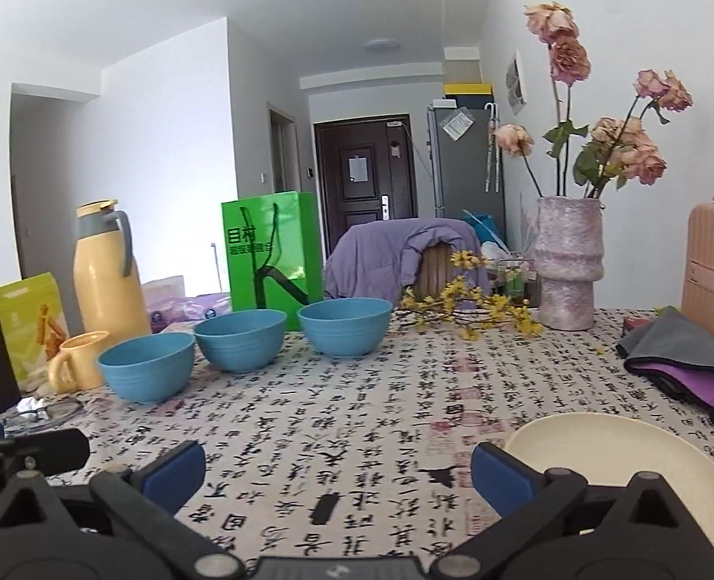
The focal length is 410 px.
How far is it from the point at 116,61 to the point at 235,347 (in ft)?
12.30

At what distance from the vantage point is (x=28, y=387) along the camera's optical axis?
538 millimetres

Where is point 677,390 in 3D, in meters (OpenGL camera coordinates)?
(0.391, -0.103, -0.376)

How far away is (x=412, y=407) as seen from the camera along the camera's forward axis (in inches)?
17.44

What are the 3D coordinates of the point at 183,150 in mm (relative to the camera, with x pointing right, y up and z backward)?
(-1320, 1129, -2890)

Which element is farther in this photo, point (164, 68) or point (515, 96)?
point (164, 68)

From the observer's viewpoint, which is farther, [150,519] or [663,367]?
[663,367]

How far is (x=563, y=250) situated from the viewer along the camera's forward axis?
64.2cm

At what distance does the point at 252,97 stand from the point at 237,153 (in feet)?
2.15

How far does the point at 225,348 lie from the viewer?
0.54m

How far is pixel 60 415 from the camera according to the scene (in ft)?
1.47

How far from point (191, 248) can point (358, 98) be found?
9.604ft

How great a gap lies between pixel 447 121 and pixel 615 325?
270.9 centimetres

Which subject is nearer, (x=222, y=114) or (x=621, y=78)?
(x=621, y=78)

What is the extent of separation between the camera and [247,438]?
40.0 cm

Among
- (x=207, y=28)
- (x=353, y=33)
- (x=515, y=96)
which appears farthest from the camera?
(x=353, y=33)

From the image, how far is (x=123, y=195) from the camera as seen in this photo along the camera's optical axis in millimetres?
3032

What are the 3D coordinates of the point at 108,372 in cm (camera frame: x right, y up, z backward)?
(-31.5, -9.6, -44.8)

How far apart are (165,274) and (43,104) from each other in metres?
2.48

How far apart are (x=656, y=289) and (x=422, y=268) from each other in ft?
2.47

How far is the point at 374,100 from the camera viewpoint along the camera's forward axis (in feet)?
15.34

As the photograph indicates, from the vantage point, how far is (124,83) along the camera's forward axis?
285.8cm

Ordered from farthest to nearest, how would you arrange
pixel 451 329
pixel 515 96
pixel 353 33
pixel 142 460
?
pixel 353 33 > pixel 515 96 > pixel 451 329 > pixel 142 460
